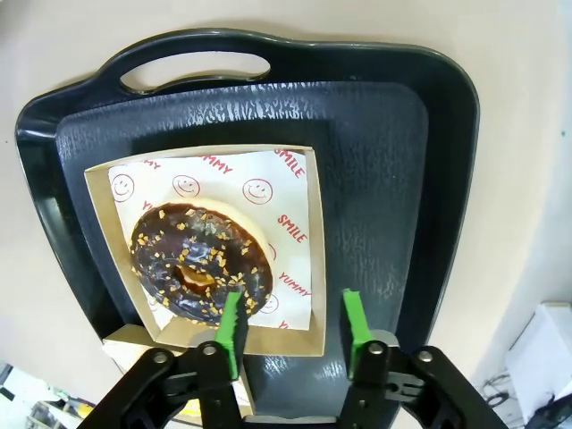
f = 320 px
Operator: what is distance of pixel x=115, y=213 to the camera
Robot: Maybe 0.193 m.
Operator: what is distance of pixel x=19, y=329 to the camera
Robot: Maybe 0.368 m.
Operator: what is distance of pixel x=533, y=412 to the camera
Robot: Maybe 1.090 m.
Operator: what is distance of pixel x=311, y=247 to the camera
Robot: Maybe 0.191 m.
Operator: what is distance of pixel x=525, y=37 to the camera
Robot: Maybe 0.128 m.
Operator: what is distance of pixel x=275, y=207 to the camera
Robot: Maybe 0.182 m.
